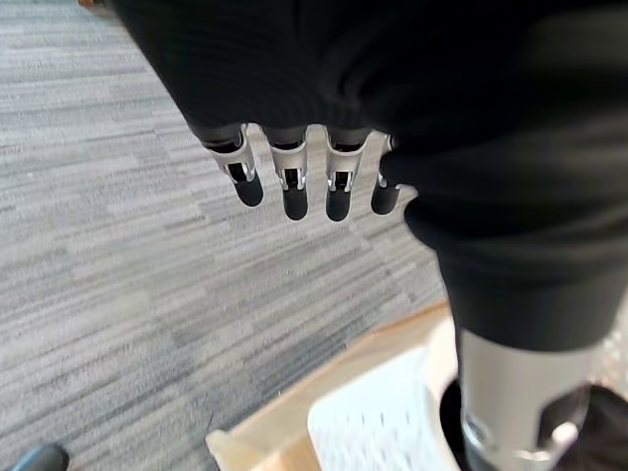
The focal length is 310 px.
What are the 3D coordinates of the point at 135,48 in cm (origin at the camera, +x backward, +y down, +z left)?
(-82.9, -47.8, 45.6)

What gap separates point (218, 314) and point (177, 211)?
0.780ft

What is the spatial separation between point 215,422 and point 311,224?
0.455 metres

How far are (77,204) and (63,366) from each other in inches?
11.64

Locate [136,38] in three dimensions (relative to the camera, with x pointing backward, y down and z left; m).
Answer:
(-0.066, -0.040, 0.036)

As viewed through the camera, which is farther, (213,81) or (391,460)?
(391,460)

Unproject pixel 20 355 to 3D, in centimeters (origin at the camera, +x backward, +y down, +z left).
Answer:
(-46.3, 18.2, 44.5)

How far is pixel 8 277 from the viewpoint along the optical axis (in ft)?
1.660

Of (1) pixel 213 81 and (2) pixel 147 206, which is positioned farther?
(2) pixel 147 206

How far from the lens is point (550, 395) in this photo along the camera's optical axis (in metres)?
0.059

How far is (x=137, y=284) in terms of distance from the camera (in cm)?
56.5

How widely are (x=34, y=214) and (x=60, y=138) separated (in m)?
0.181

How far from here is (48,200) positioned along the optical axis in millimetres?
586

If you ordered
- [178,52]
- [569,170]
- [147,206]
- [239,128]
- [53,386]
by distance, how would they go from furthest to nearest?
[147,206] > [53,386] > [239,128] > [178,52] > [569,170]

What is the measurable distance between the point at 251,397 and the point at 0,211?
1.801 feet

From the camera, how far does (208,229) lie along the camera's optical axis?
66.1 centimetres

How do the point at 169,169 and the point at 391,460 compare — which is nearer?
the point at 391,460

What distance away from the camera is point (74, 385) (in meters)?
0.467

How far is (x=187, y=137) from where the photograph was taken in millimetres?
754

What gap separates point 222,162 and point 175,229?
1.791 ft

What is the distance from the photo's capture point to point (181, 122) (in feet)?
2.523

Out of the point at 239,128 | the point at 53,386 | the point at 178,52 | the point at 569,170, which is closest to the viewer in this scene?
the point at 569,170

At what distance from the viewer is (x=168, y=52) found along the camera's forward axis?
6.4 cm
